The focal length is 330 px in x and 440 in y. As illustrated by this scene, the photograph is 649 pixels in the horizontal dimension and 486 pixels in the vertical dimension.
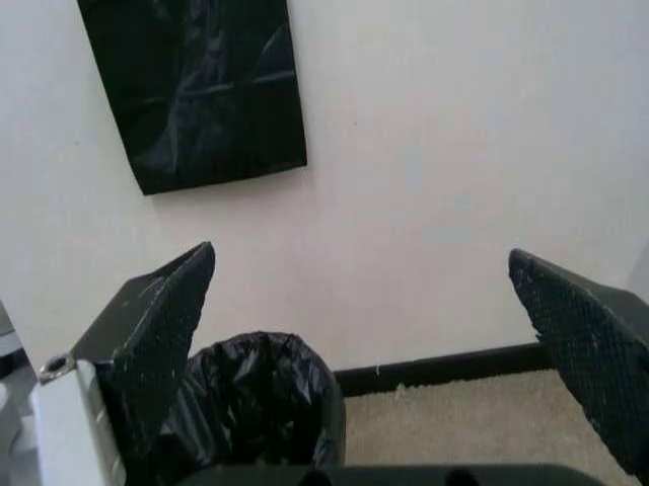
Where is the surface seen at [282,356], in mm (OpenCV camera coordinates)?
(-53, 117, 454)

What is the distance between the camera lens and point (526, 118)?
542 mm

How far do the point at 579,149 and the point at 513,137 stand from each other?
0.116 meters

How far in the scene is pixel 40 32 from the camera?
0.532 meters

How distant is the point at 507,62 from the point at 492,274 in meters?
0.291

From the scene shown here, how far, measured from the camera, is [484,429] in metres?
0.623

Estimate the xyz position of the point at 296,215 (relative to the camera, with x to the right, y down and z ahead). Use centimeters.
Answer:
(-4.5, -4.1, 61.6)

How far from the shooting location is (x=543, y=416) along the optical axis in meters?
0.621

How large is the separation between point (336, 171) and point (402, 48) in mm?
182

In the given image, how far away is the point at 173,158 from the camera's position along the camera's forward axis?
0.565 m

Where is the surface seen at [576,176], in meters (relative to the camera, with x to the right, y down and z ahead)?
(0.448, -0.088, 0.568)

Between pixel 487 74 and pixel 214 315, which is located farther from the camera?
pixel 214 315

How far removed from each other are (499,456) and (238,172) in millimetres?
596

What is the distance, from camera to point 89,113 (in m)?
0.571

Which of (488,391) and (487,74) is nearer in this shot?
(487,74)

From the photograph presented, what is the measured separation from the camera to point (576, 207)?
1.923 feet

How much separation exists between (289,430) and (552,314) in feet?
1.415

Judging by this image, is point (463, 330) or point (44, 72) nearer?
point (44, 72)

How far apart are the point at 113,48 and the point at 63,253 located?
360 millimetres

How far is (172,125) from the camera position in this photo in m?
0.543

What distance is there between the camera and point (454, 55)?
51.7cm
